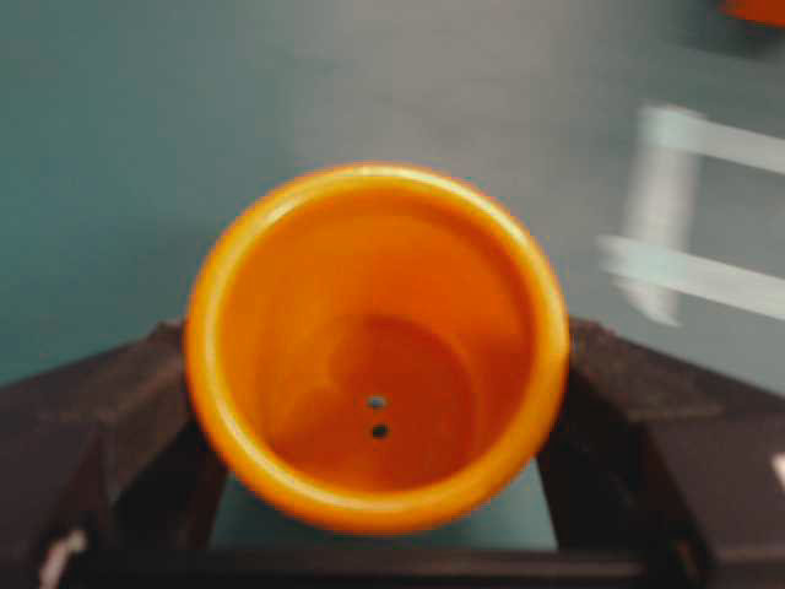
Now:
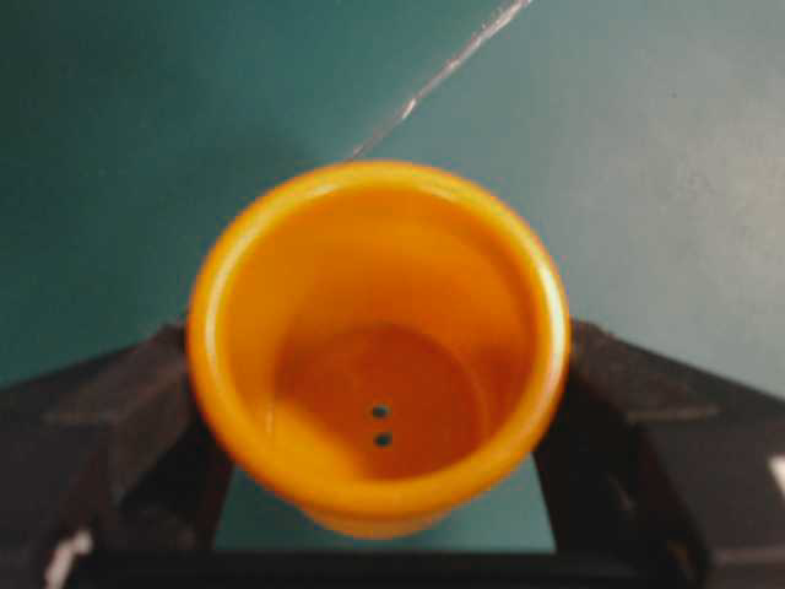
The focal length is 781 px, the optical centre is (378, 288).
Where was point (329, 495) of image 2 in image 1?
moved
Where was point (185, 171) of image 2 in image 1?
out of view
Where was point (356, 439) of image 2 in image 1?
moved
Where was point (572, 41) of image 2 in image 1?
out of view
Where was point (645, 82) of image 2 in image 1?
out of view
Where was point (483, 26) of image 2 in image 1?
out of view
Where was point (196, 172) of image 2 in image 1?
out of view
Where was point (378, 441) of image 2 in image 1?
moved
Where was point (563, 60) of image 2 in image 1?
out of view
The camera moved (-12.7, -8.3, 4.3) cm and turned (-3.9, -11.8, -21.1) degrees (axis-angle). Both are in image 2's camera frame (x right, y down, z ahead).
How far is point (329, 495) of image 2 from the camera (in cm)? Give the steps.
In image 1: it moved, so can't triangulate
Estimated depth: about 10.4 cm
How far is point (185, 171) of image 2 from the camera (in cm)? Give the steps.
In image 1: out of view, so can't triangulate
Estimated depth: about 18.9 cm
